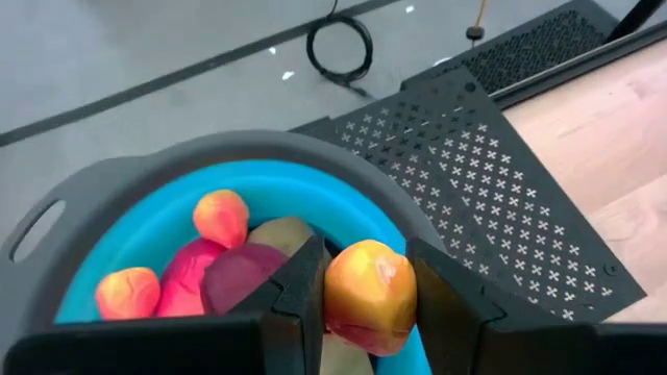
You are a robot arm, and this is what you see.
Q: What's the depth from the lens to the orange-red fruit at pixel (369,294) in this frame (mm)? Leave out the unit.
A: 84
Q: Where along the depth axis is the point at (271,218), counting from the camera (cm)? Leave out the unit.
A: 20.9
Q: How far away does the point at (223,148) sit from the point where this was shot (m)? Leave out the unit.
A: 0.182
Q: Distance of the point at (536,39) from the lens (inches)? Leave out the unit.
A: 33.1
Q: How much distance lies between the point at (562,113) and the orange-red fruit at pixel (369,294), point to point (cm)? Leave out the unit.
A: 46.9
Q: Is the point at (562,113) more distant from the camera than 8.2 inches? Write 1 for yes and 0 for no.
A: 1
